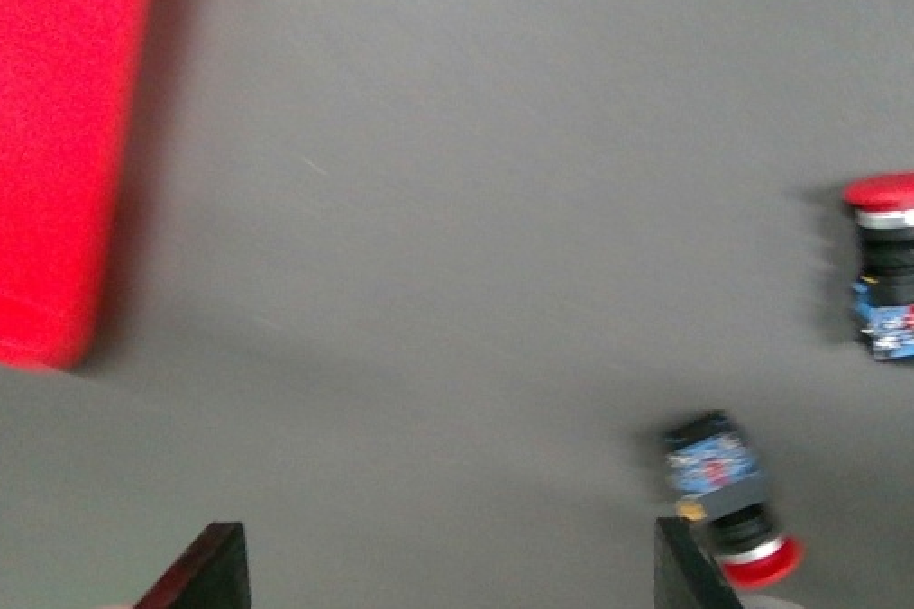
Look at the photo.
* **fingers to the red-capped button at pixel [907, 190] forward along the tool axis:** 13 centimetres.
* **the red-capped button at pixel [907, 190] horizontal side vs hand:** Right.
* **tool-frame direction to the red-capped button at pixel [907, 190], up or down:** Up.
